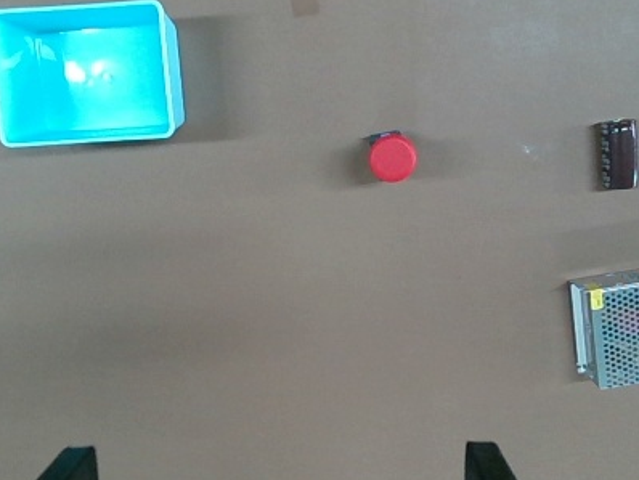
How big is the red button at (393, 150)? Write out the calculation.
Actual span: about 3.9 cm
Edges: (393, 134), (393, 182)
Apparent span = 182 - 134 = 48 px
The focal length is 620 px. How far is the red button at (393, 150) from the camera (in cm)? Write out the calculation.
Depth = focal length * actual span / apparent span = 620 * 3.9 / 48 = 50.4 cm
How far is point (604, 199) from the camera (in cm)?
58.2
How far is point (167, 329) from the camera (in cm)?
60.7
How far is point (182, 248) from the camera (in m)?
0.59
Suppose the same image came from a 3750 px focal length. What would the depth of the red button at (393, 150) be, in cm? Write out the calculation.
Depth = focal length * actual span / apparent span = 3750 * 3.9 / 48 = 304.7 cm
